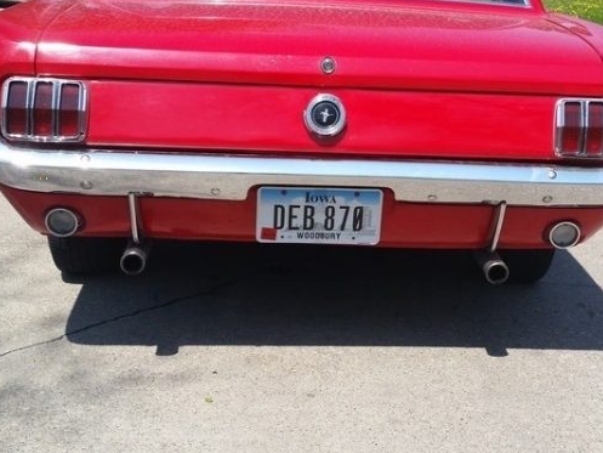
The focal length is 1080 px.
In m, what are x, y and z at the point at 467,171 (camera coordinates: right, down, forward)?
(0.51, -0.17, 3.26)

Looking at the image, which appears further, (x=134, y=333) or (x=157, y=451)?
(x=134, y=333)

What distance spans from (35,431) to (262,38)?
132 cm

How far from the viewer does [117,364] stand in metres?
3.61

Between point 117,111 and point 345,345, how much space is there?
3.90ft

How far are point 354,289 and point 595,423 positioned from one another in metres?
1.35

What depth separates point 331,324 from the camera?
3983mm

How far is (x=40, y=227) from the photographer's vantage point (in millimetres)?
3555

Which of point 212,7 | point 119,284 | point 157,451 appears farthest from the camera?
point 119,284

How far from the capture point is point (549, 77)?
3.24 m

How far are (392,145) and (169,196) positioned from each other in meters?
0.69

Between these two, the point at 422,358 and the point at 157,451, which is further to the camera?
the point at 422,358

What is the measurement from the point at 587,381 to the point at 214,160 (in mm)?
1448

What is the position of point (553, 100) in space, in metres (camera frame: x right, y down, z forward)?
(0.78, -0.39, 3.26)

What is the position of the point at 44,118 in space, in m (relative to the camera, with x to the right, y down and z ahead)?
(-0.76, -0.32, 3.24)

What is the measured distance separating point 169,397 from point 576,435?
124 centimetres

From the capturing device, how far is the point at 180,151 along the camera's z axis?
3.24 metres

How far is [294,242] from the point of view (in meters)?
3.43

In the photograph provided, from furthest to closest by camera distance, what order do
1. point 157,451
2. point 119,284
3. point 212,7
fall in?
point 119,284, point 212,7, point 157,451

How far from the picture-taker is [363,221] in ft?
11.0

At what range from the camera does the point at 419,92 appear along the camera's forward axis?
127 inches

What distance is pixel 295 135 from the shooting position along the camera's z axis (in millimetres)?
3220

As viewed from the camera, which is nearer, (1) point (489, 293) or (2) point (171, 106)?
(2) point (171, 106)
